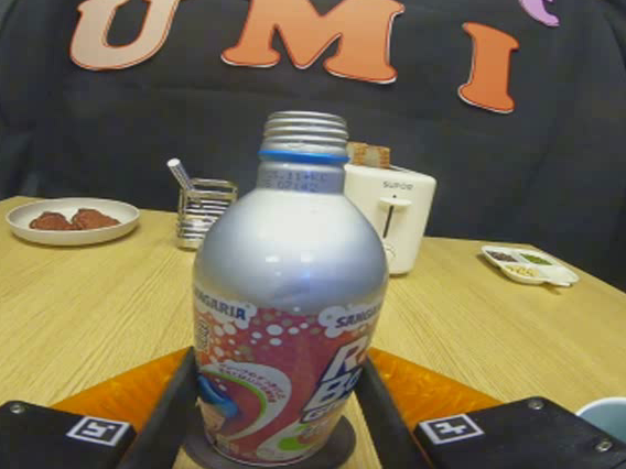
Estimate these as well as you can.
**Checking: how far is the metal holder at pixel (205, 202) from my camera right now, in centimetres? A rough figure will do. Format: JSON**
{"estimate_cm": 46}

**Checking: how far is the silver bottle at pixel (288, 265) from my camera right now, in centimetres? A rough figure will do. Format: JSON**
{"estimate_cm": 9}

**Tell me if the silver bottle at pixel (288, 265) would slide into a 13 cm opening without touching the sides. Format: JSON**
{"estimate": true}

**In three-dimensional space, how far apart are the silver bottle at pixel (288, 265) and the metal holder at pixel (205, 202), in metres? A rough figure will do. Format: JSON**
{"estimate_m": 0.38}

